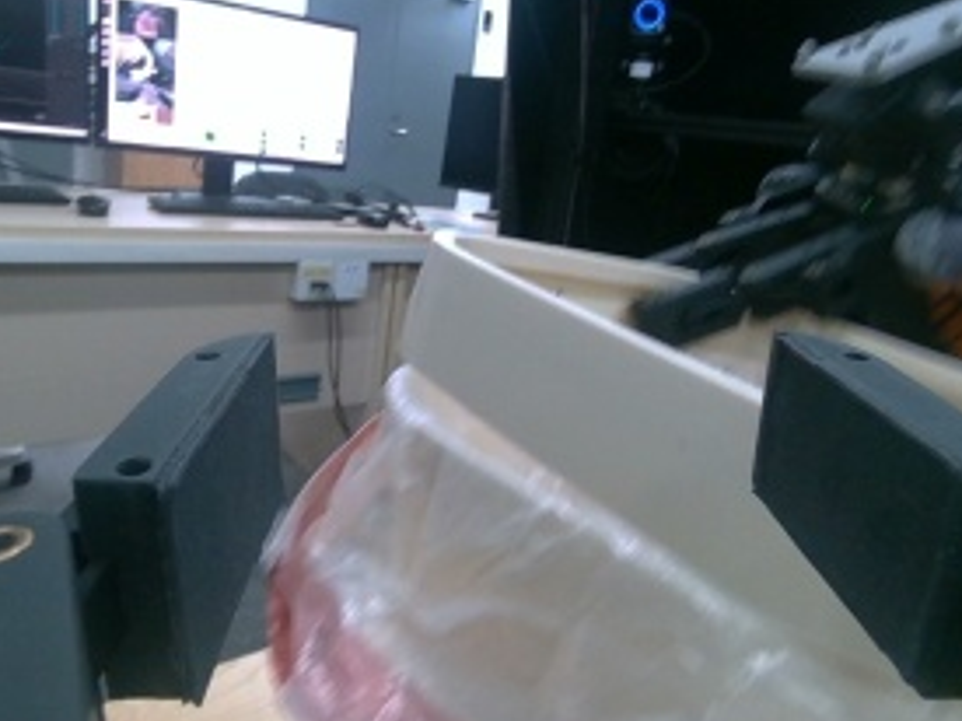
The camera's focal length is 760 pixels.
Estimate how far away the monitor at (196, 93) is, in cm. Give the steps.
Actual size ≈ 57.9 cm
Edges: (99, 74), (346, 123)
Size in the image = sqrt((346 - 99)^2 + (123 - 74)^2) = 252 px
Distance = focal length * actual size / size in the image = 760 * 57.9 / 252 = 174.6 cm
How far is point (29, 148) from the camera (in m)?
1.976
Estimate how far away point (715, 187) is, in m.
1.453
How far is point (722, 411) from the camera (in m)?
0.136
